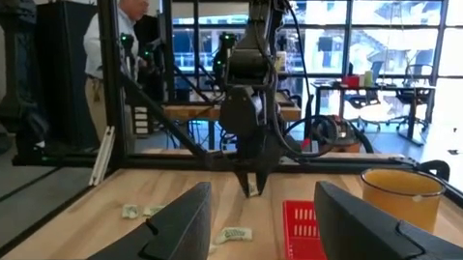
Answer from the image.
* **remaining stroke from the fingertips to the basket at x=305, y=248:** 27 centimeters.
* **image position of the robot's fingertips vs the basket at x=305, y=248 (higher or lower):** Higher.
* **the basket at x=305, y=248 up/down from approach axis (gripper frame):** Down: 24 centimeters.
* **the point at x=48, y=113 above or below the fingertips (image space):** Above.
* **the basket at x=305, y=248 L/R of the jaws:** Right.
